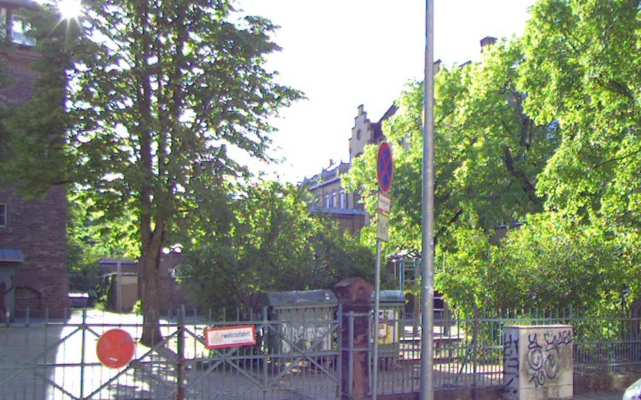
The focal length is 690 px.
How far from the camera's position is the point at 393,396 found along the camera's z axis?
27.8 feet

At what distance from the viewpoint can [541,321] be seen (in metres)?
11.5

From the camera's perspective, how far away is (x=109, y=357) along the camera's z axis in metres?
6.72

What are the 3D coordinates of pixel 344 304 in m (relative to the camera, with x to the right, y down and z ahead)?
(0.28, 1.21, 8.20)

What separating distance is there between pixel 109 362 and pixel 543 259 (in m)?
9.87

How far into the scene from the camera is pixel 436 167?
38.3 metres

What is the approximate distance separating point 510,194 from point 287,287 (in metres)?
27.9

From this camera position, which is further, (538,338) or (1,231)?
(1,231)

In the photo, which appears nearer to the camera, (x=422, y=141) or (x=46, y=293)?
(x=422, y=141)

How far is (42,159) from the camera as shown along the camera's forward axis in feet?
60.7

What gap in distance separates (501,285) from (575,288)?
1.63m

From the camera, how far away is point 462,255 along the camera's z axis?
13926mm

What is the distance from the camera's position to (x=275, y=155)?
20.1 meters

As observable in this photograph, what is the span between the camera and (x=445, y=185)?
127 ft

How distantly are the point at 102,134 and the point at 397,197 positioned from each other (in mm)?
21760

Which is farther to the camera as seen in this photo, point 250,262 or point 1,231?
point 1,231

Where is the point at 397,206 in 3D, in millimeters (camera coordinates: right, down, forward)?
(4744, 444, 42106)

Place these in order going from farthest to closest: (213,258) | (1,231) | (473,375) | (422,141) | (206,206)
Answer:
(1,231) > (206,206) > (213,258) > (473,375) > (422,141)

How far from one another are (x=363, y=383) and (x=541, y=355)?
2.94 meters

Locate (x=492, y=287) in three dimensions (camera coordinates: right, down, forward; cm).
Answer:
(343, 166, 1345)

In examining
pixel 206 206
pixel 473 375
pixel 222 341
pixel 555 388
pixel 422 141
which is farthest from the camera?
pixel 206 206

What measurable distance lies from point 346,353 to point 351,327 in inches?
12.8

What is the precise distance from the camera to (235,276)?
14134 millimetres
